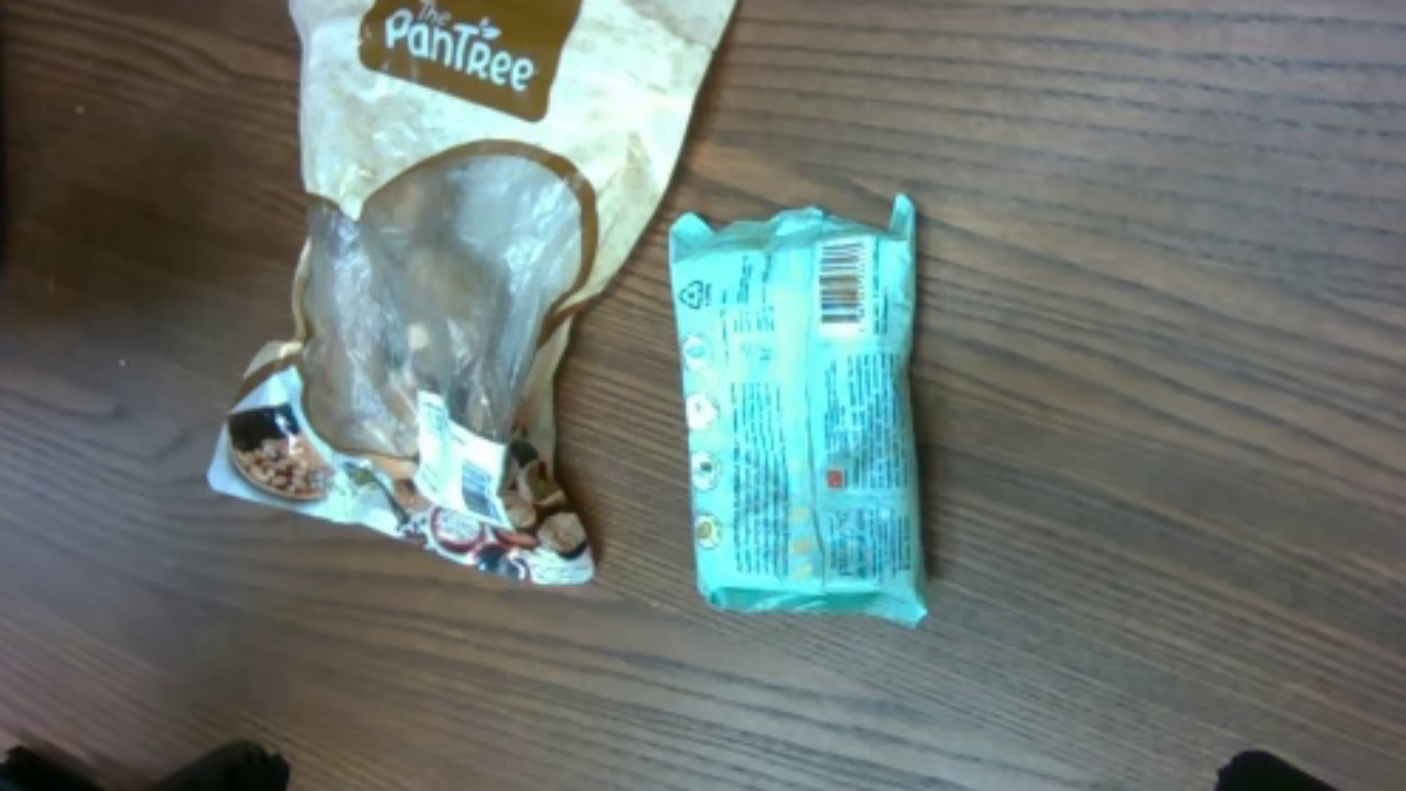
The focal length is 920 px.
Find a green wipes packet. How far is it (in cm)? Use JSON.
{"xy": [795, 296], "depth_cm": 27.3}
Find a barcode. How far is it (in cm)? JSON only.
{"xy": [846, 253], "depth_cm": 26.8}
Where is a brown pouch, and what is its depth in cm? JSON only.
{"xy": [505, 66], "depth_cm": 28.6}
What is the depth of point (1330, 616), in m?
0.265
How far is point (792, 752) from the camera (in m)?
0.331
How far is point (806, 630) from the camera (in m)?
0.320
